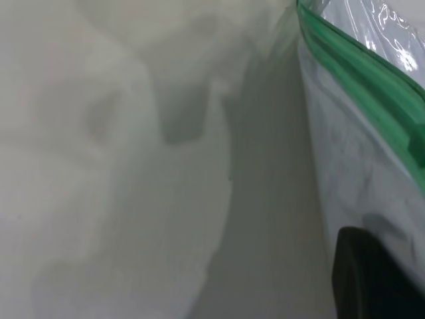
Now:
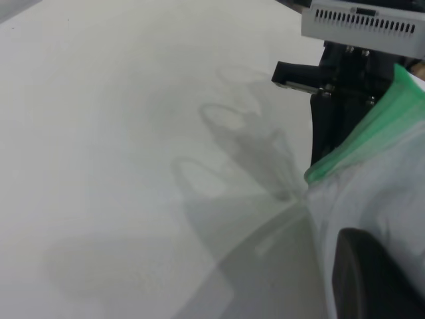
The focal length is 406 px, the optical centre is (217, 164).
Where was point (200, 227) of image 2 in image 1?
[113, 108]
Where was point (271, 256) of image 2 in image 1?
[222, 135]
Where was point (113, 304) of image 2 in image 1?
out of view
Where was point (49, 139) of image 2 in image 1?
out of view
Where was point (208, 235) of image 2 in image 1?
[126, 119]
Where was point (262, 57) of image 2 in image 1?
out of view
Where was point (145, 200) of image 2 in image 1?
[20, 77]
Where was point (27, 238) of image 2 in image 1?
out of view
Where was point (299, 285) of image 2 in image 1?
[261, 168]
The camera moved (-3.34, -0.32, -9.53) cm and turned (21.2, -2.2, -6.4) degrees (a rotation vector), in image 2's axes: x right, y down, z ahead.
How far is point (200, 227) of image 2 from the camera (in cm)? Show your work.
Match in image 1: (113, 108)
Lens distortion: small
With the camera's turn undone = (113, 108) rotated by (-21.2, 2.2, 6.4) degrees = (127, 249)
Shift in x = 127 - 200 = -73 px
Pixels from centre = 127 - 217 = -90 px
Depth = (focal length · move right - pixels from centre · move ahead) / shift = (406 · (-3.34) - (-90) · (-9.53)) / (-73) = (-1356.04 - 857.7) / (-73) = -2213.74 / (-73) = 30.3 cm
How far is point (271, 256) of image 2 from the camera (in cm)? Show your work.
Match in image 1: (222, 135)
Lens distortion: small
With the camera's turn undone = (222, 135) rotated by (-21.2, 2.2, 6.4) degrees = (233, 290)
Shift in x = 233 - 271 = -38 px
Pixels from centre = 233 - 217 = 16 px
Depth = (focal length · move right - pixels from centre · move ahead) / shift = (406 · (-3.34) - 16 · (-9.53)) / (-38) = (-1356.04 - (-152.48)) / (-38) = -1203.56 / (-38) = 31.7 cm
